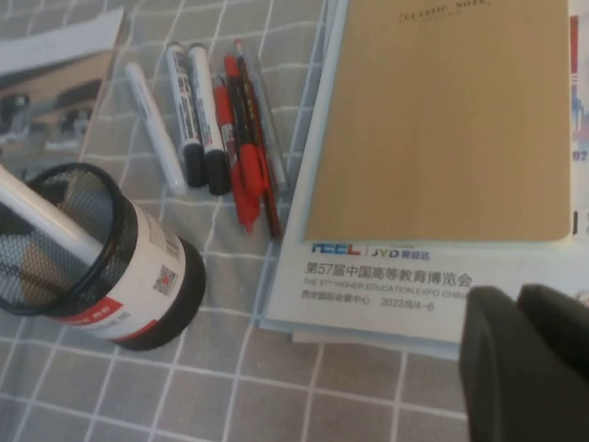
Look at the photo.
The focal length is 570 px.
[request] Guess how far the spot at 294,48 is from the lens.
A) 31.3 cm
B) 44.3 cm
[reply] B
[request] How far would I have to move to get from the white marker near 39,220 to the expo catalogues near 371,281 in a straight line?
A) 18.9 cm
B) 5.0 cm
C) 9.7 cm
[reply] A
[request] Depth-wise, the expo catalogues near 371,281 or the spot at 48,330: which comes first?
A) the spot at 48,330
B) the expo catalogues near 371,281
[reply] B
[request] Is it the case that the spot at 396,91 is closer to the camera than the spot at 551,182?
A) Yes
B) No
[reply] B
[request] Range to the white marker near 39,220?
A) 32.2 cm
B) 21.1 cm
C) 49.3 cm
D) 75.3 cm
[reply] A
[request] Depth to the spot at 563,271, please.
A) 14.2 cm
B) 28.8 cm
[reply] B
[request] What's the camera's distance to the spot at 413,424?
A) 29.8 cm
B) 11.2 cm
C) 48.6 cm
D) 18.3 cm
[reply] A
